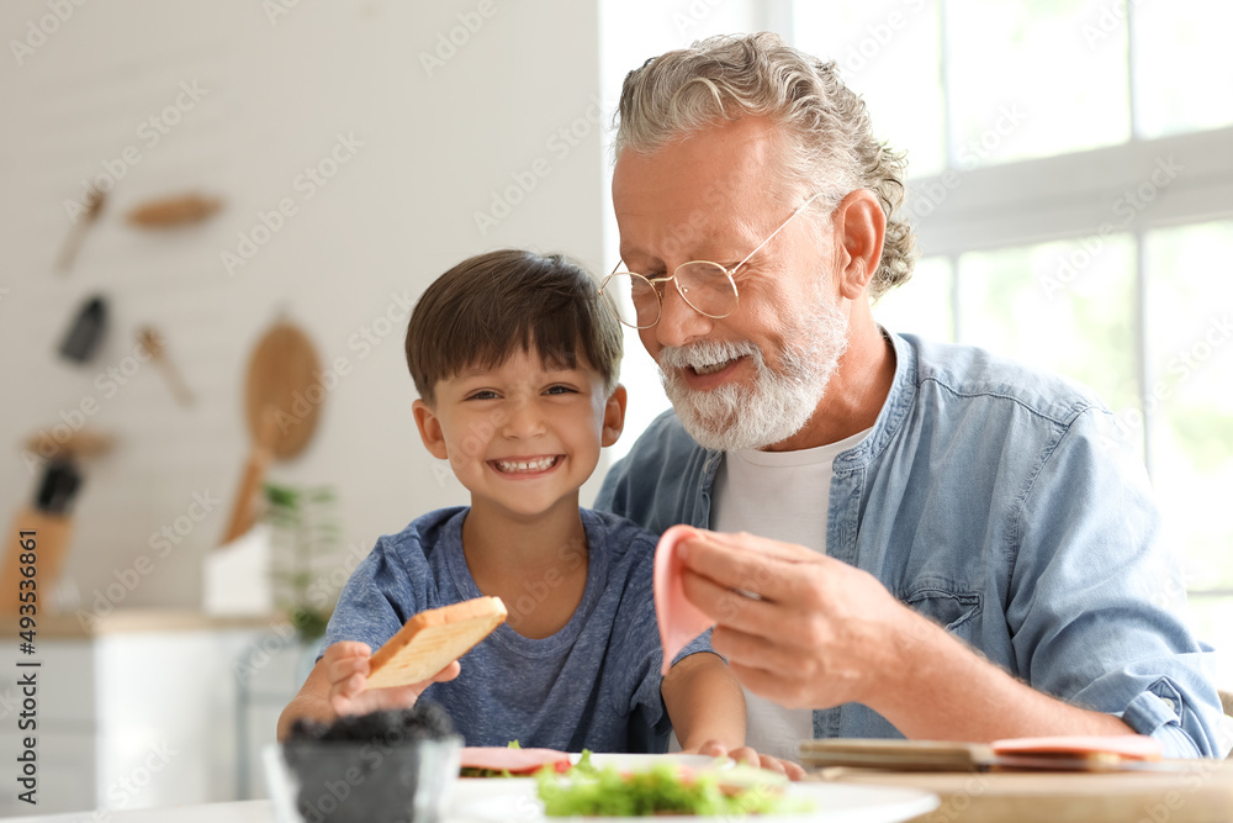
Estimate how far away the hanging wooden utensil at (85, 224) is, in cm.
412.5
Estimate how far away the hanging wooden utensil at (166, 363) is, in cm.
394.1
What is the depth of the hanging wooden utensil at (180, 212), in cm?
389.6
